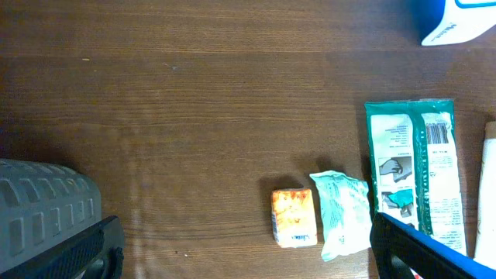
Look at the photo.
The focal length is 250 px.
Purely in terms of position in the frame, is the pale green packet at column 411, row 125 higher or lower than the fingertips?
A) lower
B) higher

B)

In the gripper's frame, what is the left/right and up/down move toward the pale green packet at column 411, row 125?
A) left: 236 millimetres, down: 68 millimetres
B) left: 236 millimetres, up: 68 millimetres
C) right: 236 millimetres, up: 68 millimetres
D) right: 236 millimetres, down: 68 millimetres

D)

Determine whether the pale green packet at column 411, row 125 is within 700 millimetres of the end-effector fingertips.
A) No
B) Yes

B)

